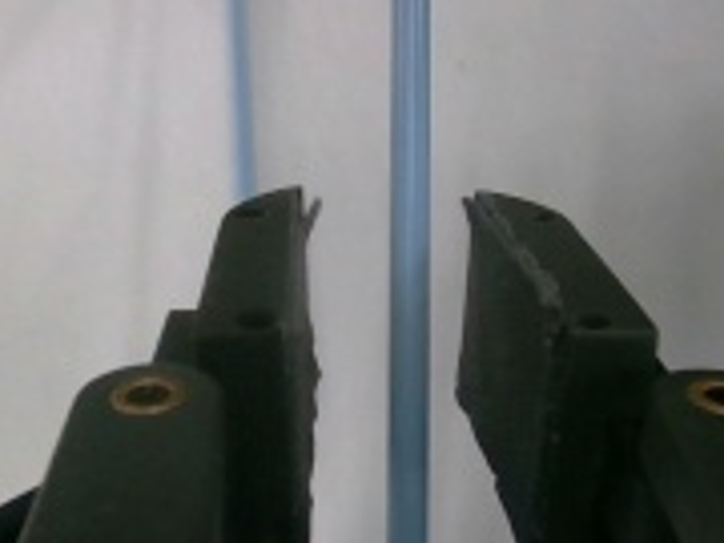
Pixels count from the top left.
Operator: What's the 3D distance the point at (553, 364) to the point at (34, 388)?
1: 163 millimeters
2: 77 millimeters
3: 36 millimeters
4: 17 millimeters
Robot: 1
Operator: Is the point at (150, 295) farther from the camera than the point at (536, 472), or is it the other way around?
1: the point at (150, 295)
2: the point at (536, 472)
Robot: 1
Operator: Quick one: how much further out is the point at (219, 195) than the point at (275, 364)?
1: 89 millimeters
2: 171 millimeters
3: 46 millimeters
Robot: 2
